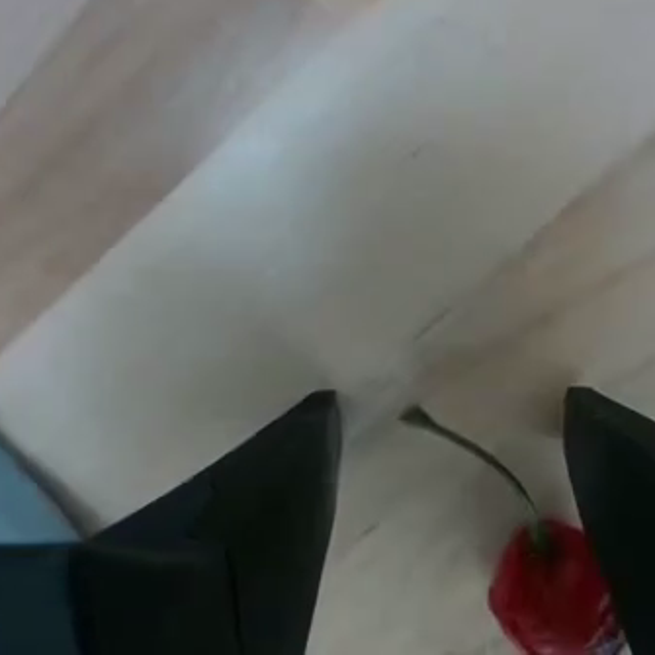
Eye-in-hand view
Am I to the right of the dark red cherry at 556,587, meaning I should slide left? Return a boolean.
False

